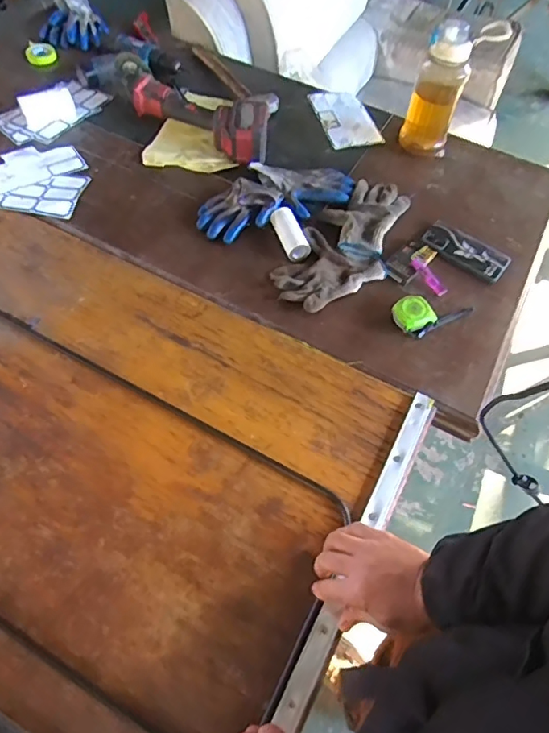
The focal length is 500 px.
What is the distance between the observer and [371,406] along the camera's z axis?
2.468 ft

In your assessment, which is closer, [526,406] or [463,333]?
[463,333]

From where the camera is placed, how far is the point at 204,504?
2.198ft

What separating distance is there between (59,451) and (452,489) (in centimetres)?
114.2

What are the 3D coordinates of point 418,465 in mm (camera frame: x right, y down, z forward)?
(423, 291, 1477)

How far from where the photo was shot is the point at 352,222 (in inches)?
35.12

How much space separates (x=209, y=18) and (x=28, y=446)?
115.0 cm

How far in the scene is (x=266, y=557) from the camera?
2.090 feet

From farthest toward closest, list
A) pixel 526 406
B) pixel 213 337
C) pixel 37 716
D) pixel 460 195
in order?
1. pixel 526 406
2. pixel 460 195
3. pixel 213 337
4. pixel 37 716

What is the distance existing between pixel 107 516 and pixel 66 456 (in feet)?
0.357

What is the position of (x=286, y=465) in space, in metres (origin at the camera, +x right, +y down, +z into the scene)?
(0.017, 0.137, 0.702)

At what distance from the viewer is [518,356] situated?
1.749 m

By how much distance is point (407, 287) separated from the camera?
0.876m

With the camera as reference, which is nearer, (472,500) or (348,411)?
(348,411)

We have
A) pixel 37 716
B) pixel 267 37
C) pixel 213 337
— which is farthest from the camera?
pixel 267 37

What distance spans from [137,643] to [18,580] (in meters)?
0.162

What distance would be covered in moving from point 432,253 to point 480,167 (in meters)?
0.306

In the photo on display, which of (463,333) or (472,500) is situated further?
(472,500)

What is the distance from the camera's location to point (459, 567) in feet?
1.614

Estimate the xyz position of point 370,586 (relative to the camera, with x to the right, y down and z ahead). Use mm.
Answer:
(103, 235, 538)

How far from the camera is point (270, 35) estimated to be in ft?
4.495

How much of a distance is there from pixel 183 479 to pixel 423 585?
33.2 cm

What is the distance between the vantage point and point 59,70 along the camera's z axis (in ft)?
3.928
